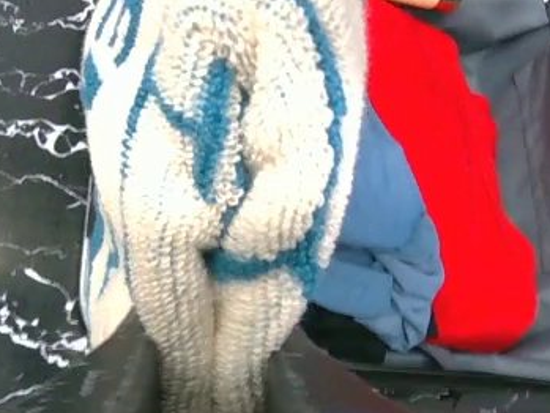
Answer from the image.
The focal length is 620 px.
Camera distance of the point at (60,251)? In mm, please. The point at (60,251) is at a depth of 423 millimeters.
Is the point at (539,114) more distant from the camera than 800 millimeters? No
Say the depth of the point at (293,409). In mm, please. From the viewpoint of this photo, the point at (293,409) is 81 millimeters away.
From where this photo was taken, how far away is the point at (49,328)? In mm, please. From the viewpoint of this photo, the point at (49,328) is 401 millimeters away.
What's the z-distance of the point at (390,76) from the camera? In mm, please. The camera is separated from the point at (390,76) by 539 millimeters.
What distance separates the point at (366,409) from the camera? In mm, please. Relative to the camera, the point at (366,409) sits at a depth of 79 millimeters.
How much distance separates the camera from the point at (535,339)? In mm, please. Measured from the camera, the point at (535,339) is 508 millimeters away.
